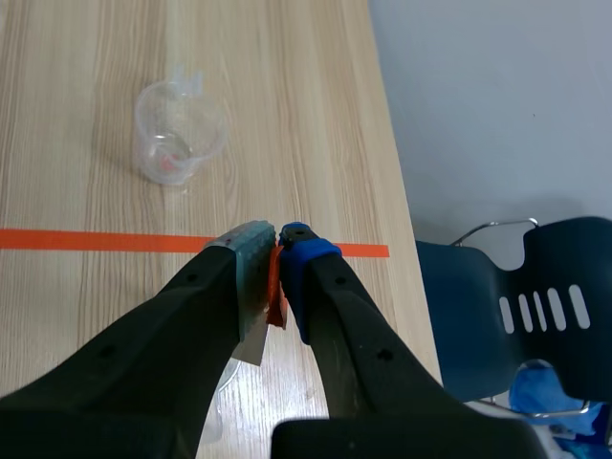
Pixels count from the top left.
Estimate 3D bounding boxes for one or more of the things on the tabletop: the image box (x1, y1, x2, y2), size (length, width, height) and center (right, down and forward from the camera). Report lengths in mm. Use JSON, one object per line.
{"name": "clear plastic cup", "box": [134, 81, 227, 186], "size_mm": [124, 95, 80], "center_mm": [-140, -114, 432]}

